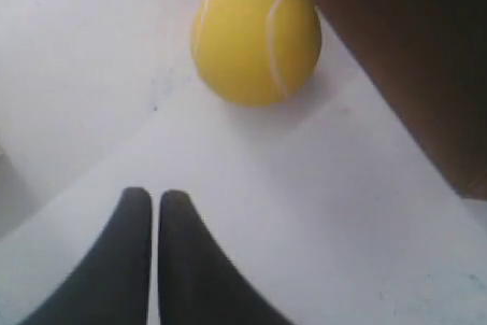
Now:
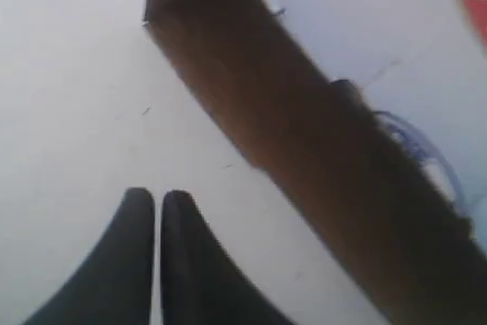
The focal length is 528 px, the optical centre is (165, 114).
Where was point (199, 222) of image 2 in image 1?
on the gripper
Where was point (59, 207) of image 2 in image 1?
[99, 44]
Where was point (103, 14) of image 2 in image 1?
out of view
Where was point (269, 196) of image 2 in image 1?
hidden
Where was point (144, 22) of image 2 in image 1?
out of view
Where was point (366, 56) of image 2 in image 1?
out of view
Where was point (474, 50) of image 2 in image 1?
out of view
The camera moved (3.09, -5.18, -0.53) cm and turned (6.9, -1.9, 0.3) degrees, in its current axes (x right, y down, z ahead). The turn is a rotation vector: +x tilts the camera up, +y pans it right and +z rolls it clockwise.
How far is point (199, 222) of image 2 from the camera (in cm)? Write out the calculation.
Match in image 1: it moves with the camera, so can't triangulate
Depth by eye: about 10.7 cm
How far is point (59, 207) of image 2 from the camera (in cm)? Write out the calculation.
Match in image 1: (99, 44)
Lens distortion: small
Corrected for the turn = (99, 44) rotated by (-6.9, 1.9, -0.3) degrees = (117, 108)
Parallax in y = 108 - 207 = -99 px
Pixels from centre = 108 - 114 = -6 px
Depth = (focal length * move down - pixels from centre * move ahead) / parallax = (528 * (-5.18) - (-6) * (-0.53)) / (-99) = (-2735.04 - 3.18) / (-99) = -2738.22 / (-99) = 27.7 cm
